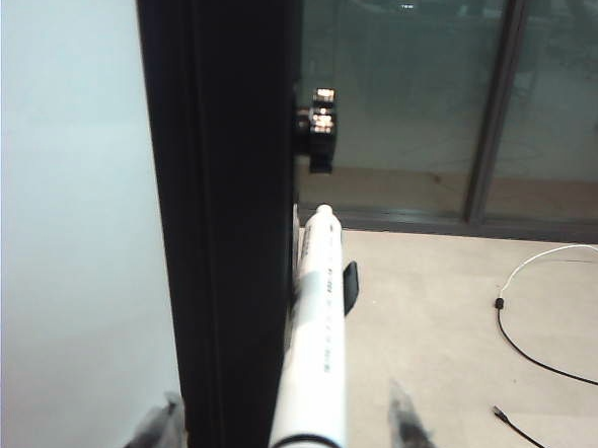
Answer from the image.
Operator: I need the approach-axis distance from the fingertips to the pen located at (313, 344).
Robot: 1.8 centimeters
Operator: sideways move needed to align with the pen located at (313, 344)?
Robot: 0.5 centimeters to the right
Operator: What's the image-vertical offset of the pen located at (313, 344) from the gripper's line in the wrist camera?
Robot: 0.1 centimeters up
